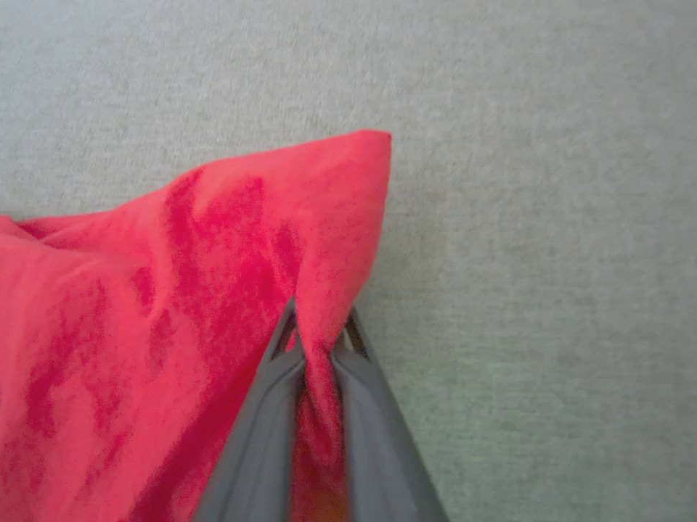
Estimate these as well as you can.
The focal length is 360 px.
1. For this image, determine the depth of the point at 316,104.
17.5 centimetres
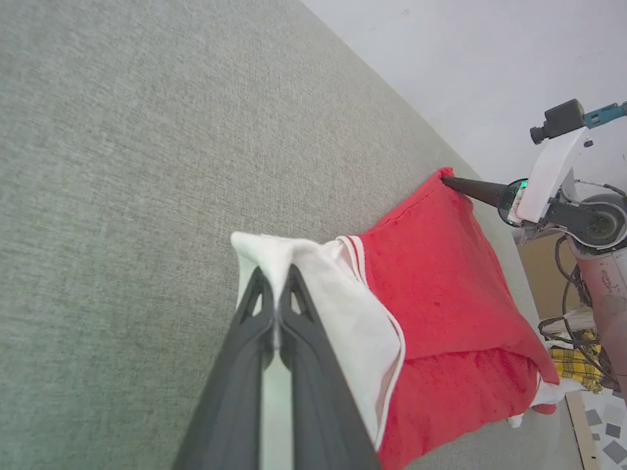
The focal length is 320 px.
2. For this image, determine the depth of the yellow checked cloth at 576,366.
119.7 centimetres
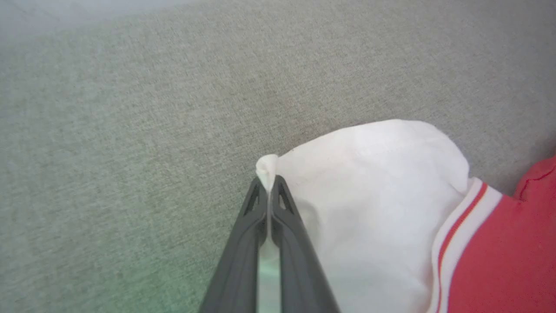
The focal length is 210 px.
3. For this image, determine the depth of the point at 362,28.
17.9 centimetres
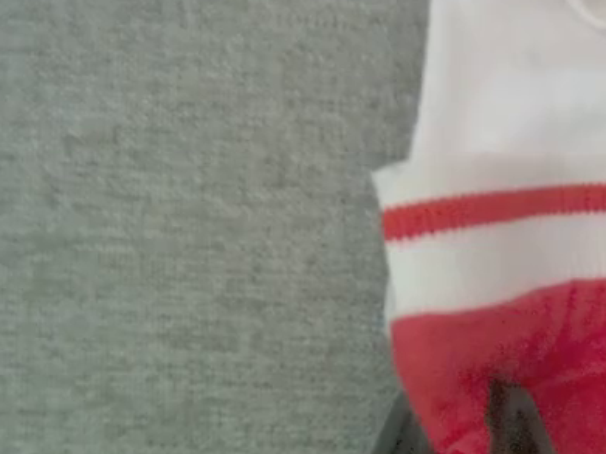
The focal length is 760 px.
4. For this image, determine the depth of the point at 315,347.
10.2 centimetres
